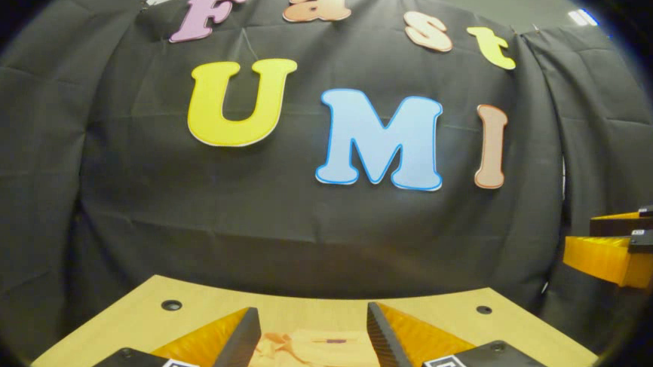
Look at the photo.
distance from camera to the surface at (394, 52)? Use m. about 0.731 m
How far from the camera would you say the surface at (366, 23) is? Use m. about 0.730 m
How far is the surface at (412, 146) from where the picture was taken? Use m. about 0.709 m
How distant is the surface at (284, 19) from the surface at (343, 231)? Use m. about 0.917 m
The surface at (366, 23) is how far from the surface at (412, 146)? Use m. about 0.582 m
